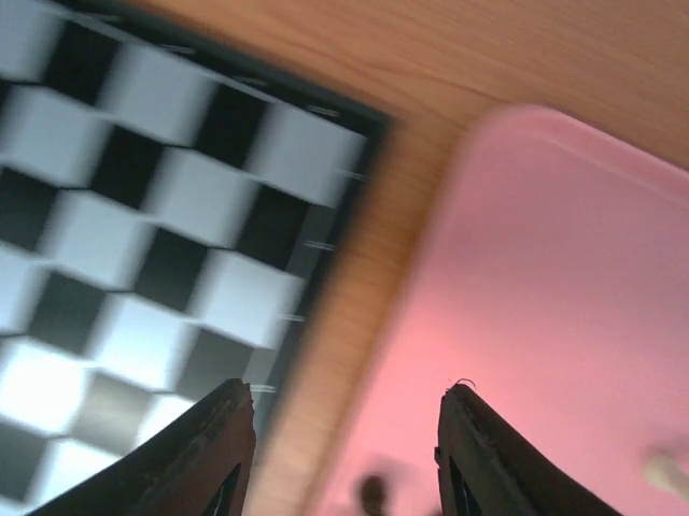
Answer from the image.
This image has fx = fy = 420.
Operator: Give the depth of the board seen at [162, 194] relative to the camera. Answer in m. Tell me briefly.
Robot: About 0.169 m from the camera.
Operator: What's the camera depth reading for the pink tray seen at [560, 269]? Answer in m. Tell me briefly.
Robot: It's about 0.195 m away.
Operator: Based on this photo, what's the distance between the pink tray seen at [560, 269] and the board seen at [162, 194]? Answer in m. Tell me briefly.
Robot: I get 0.179 m.
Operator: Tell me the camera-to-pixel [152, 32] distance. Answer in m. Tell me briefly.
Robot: Roughly 0.169 m.
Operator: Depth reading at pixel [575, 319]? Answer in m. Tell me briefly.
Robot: Around 0.196 m.
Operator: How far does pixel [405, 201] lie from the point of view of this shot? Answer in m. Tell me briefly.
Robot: That's 0.190 m.
